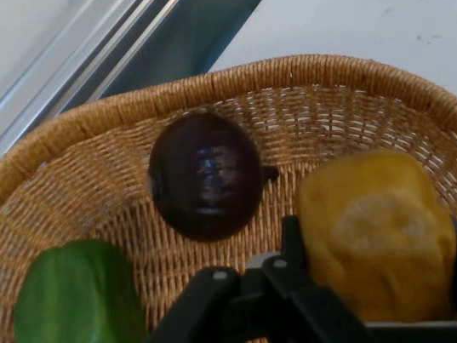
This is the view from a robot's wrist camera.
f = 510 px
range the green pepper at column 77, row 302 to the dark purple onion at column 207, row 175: 4.0 in
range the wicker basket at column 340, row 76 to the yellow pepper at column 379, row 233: 7.4 in
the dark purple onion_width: 3.0 in
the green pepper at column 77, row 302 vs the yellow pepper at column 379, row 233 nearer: The yellow pepper
